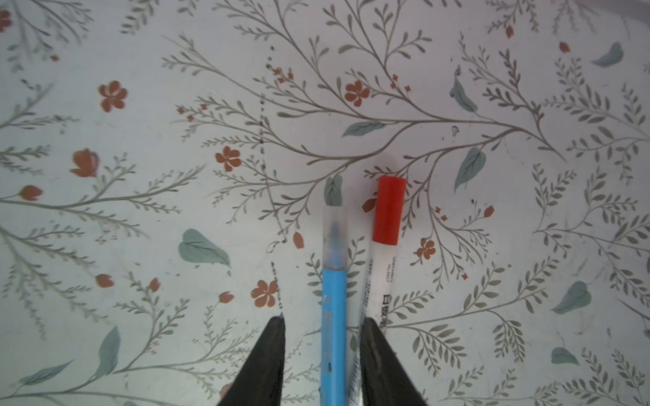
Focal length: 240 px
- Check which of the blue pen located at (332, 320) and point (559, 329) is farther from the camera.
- point (559, 329)
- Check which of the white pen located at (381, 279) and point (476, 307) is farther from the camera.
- point (476, 307)
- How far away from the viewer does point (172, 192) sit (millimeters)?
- 144 millimeters
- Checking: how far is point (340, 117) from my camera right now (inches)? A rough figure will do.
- 6 inches
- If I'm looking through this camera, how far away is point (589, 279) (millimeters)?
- 178 millimeters
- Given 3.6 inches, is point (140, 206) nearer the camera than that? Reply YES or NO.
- NO
